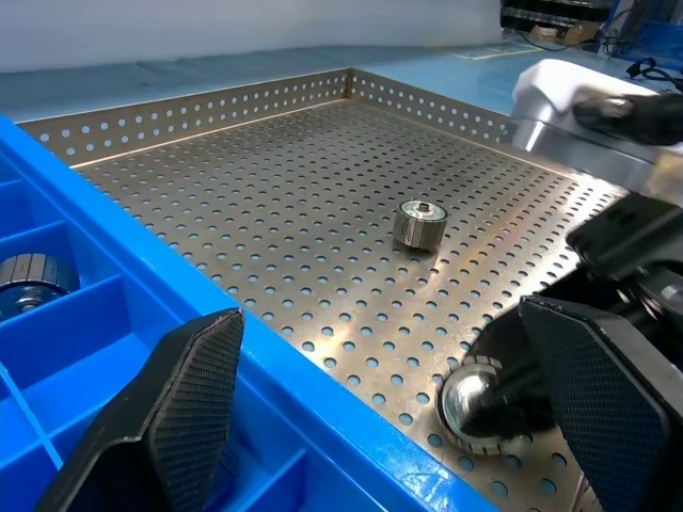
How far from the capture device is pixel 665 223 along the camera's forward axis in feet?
0.431

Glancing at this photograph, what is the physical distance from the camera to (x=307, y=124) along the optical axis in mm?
495

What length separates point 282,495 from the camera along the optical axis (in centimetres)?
12.2

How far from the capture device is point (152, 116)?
39.6 centimetres

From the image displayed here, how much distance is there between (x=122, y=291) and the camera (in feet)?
0.613

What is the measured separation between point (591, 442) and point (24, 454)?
0.146m

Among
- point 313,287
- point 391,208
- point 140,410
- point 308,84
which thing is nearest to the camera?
point 140,410

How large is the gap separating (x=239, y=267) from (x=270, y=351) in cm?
15.6

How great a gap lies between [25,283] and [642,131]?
0.230 meters

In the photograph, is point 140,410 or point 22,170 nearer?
point 140,410

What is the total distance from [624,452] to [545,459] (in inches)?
5.47

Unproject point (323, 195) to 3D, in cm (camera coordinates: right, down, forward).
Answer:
(-1.6, -5.4, 36.0)

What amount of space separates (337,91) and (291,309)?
42.6 centimetres

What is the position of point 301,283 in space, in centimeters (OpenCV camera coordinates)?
(-2.6, 1.6, 26.9)

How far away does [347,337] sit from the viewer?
0.237 metres

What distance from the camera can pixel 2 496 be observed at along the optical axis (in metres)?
0.120

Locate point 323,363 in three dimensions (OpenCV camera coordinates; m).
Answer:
(-0.010, 0.056, 0.224)

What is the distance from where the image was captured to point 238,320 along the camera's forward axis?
0.327 ft

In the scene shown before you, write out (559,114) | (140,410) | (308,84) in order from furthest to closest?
(308,84) → (559,114) → (140,410)

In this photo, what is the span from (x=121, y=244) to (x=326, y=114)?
404 mm

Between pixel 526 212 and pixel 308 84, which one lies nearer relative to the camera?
pixel 526 212

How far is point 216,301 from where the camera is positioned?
0.149m

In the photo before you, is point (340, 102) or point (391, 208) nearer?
point (391, 208)
